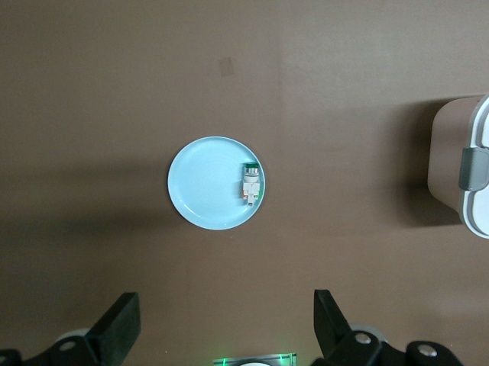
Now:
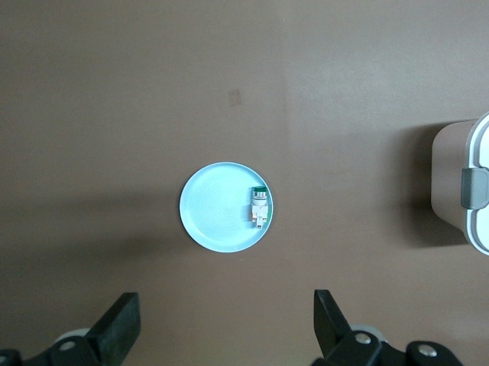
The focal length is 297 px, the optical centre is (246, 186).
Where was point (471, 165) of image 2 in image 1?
[472, 145]
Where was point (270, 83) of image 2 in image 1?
[265, 51]
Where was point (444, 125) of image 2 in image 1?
[447, 101]
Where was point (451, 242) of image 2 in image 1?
[445, 222]
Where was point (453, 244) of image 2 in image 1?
[447, 224]
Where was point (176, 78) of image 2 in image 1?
[162, 43]
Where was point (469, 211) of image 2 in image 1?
[467, 193]
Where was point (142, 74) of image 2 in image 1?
[126, 38]
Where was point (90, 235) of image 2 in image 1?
[76, 210]
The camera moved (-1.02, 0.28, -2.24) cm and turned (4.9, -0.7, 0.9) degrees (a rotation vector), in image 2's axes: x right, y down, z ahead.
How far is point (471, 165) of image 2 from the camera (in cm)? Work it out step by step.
Match in image 1: (472, 145)
Lens distortion: small
Corrected for the turn = (472, 145) rotated by (-4.9, 0.7, -0.9) degrees = (475, 167)
Shift in x = 475 - 471 = 4 px, too small to triangulate
Depth by eye ≈ 44.7 cm
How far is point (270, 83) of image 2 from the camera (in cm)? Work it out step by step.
Match in image 1: (265, 51)
Lens distortion: small
Corrected for the turn = (265, 51) rotated by (-4.9, 0.7, -0.9) degrees = (266, 80)
Shift in x = 266 - 270 = -4 px, too small to triangulate
Depth by eye ≈ 56.3 cm
